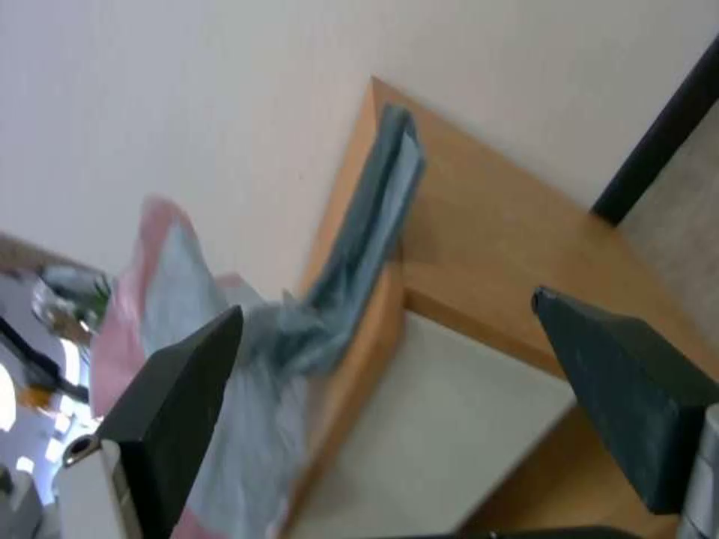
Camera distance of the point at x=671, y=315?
It's roughly 443 mm from the lens.
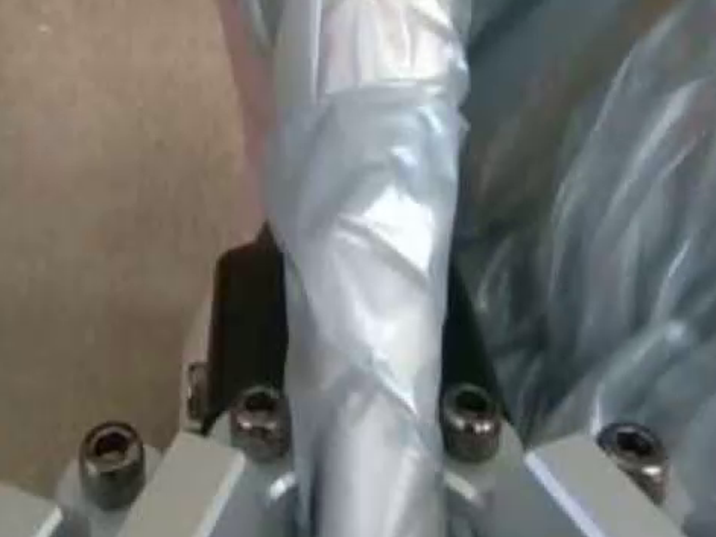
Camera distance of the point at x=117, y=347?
It's roughly 344 mm from the lens.
